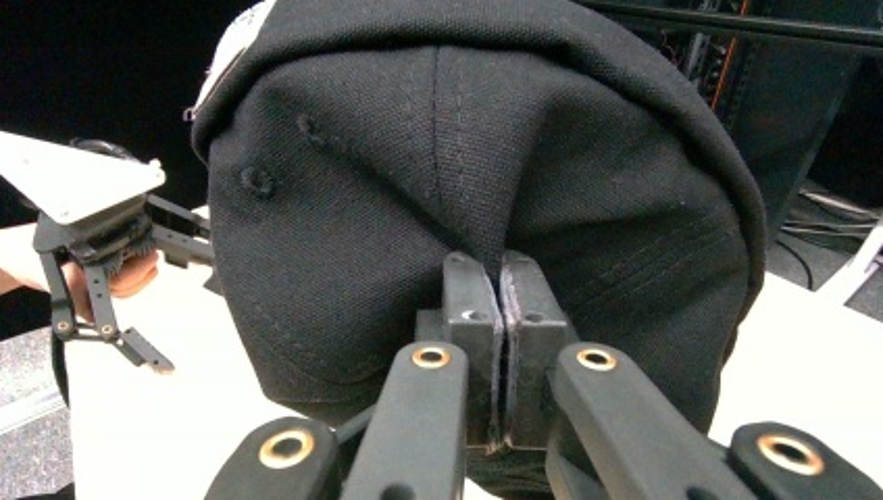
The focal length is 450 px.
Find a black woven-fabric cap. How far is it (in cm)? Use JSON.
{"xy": [421, 130], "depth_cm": 9.0}
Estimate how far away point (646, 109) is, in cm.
10.0
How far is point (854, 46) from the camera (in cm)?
83.2
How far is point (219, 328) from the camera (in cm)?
44.5
